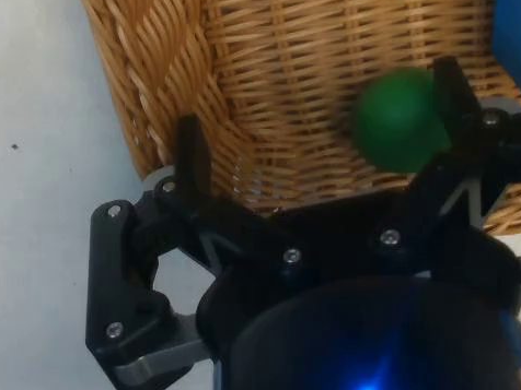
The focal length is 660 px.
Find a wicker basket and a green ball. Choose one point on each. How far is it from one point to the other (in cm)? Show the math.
Wicker basket: pixel (252, 25), depth ≈ 27.2 cm
Green ball: pixel (398, 126), depth ≈ 25.6 cm
Difference in the image plane ≈ 7.0 cm
Depth difference = 27.2 - 25.6 = 1.6 cm
Distance = √(difference in the image plane² + depth difference²) = √(7.0² + 1.6²) = 7.2 cm
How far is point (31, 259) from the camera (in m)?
0.359
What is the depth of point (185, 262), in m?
0.358
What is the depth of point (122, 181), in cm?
33.2
